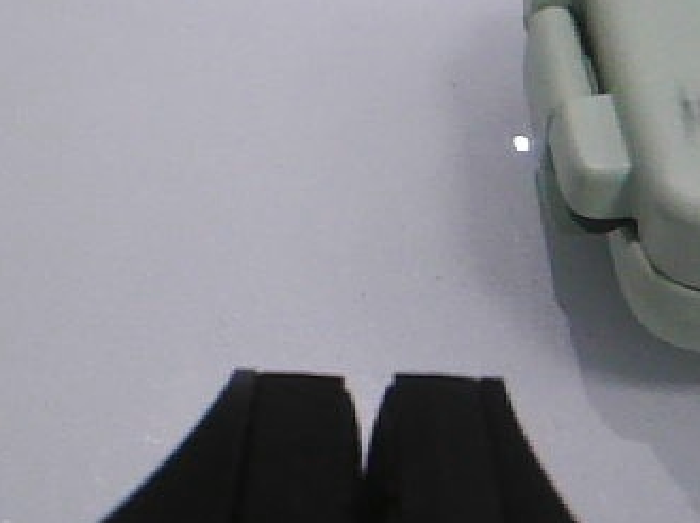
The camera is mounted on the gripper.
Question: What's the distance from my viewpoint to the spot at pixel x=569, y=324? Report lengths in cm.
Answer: Around 42.1 centimeters

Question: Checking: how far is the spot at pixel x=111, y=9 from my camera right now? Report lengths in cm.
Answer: Around 64.7 centimeters

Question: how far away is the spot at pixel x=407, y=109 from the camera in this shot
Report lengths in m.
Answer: Around 0.546 meters

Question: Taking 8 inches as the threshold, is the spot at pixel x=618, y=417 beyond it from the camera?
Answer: Yes

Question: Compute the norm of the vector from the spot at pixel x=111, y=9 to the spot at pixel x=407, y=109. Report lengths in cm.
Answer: Around 21.9 centimeters

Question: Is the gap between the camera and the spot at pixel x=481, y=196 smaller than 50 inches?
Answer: Yes

